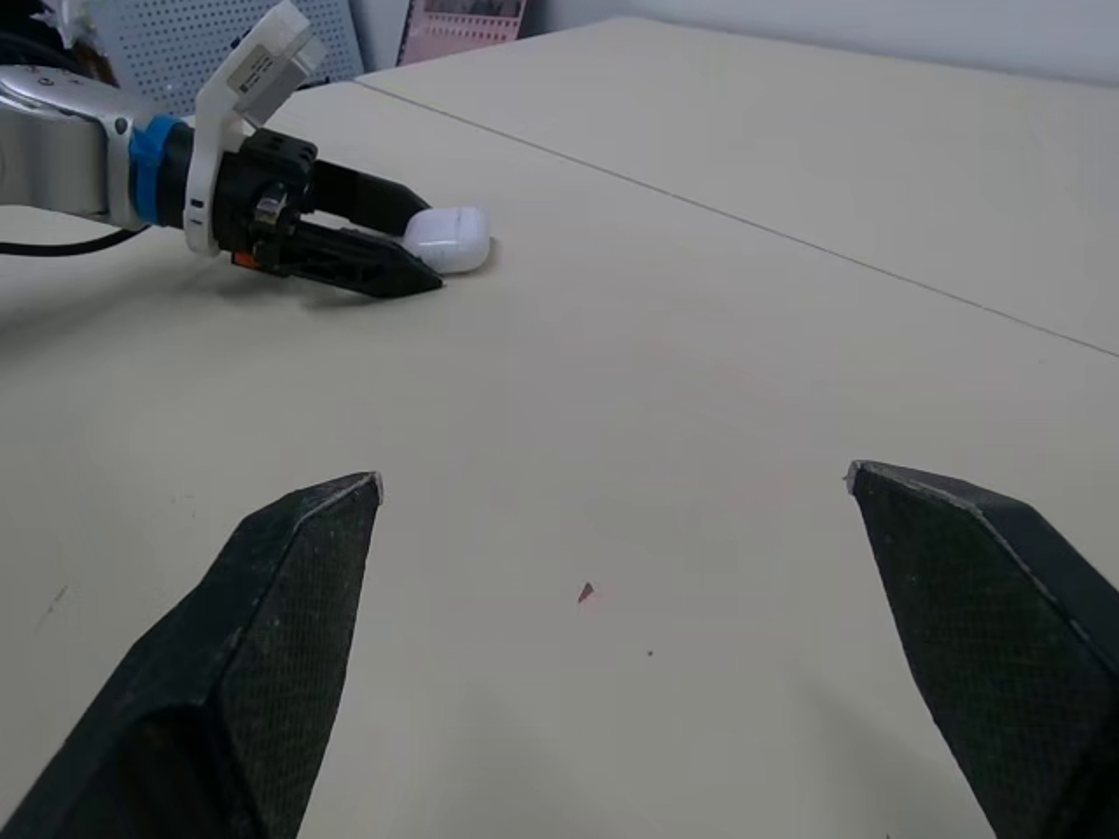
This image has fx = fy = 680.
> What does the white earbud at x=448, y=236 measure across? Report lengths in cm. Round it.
About 4 cm
